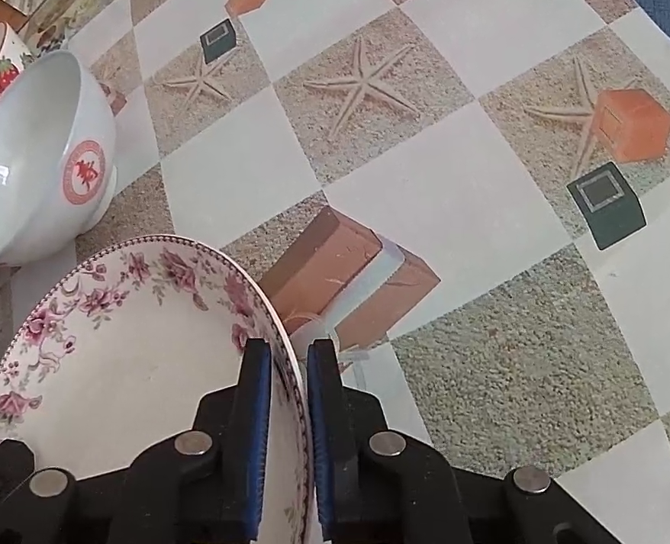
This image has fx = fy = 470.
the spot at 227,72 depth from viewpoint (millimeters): 209
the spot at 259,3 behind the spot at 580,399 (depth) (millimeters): 90
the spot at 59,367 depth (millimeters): 180
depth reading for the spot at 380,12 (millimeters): 181
